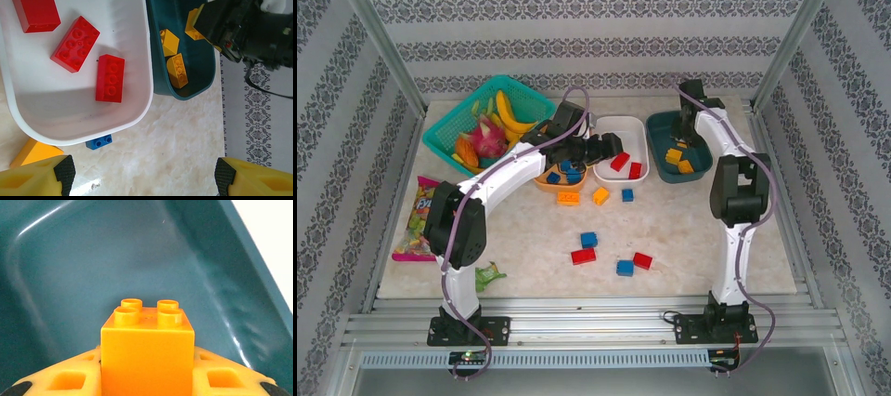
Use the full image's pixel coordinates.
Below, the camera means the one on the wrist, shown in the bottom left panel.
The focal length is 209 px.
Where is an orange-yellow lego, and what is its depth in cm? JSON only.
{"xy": [146, 363], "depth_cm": 6.8}
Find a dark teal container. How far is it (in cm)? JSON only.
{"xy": [98, 257], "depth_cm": 16.3}
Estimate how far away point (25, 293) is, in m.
0.16
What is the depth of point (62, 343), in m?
0.17
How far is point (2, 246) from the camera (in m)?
0.15
